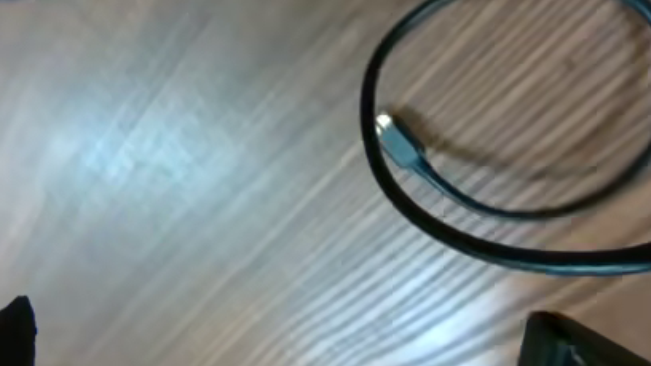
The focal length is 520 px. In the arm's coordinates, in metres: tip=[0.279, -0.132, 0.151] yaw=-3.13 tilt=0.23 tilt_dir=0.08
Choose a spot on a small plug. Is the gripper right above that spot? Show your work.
Small plug: at (391, 135)
Spot straight below the gripper: (367, 74)
Offset right in the picture ≈ 0.014 m
Offset up in the picture ≈ -0.028 m
Picture right, in the arm's axes = (cos(yaw), sin(yaw)) = (cos(-3.13), sin(-3.13)) = (-1.000, -0.012)
Picture up, in the arm's axes = (-sin(yaw), cos(yaw)) = (0.012, -1.000)
Move = offset right * picture right + offset up * picture up = 0.014 * (-1.000, -0.012) + (-0.028) * (0.012, -1.000) = (-0.014, 0.028) m
Target = tip + move = (0.279, -0.132) + (-0.014, 0.028) = (0.265, -0.104) m
Distance to move = sqrt((-0.014)^2 + 0.028^2) = 0.031 m
Lined up (within 0.02 m)? 0.031 >= 0.02, so no
